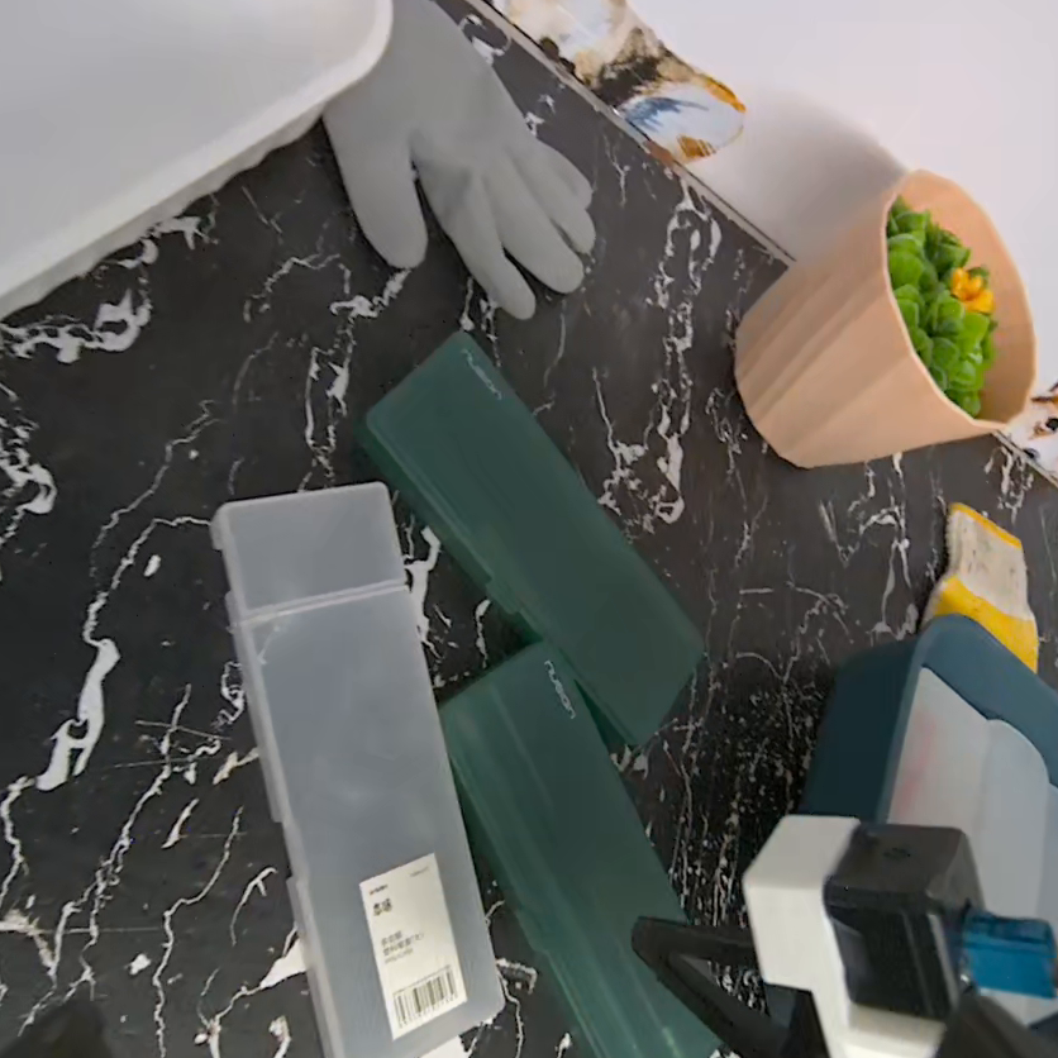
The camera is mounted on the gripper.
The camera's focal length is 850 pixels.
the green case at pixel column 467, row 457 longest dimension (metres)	0.193
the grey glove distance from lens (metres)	0.407
